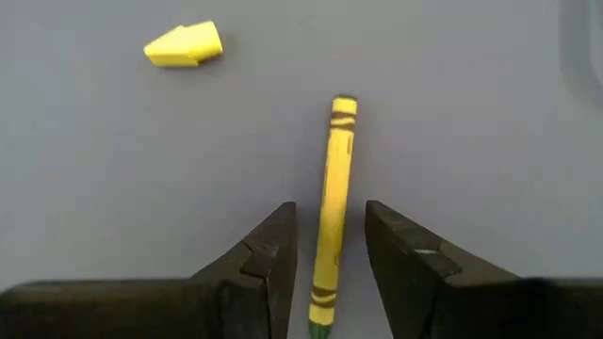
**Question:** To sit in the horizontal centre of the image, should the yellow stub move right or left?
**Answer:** right

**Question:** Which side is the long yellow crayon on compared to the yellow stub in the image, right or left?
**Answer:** right

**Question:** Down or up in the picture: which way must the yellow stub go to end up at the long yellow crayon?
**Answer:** down

